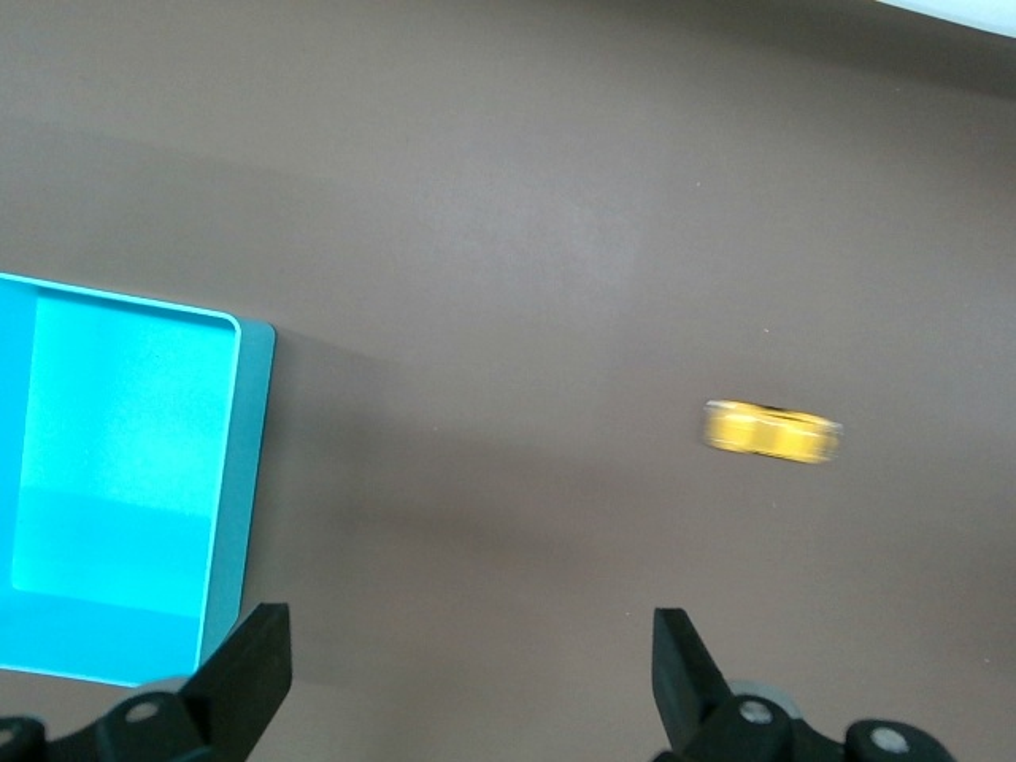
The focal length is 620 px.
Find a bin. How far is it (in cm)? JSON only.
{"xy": [119, 492], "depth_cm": 58.7}
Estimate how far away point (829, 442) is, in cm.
58.6
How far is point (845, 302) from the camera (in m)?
0.570
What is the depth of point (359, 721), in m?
0.618
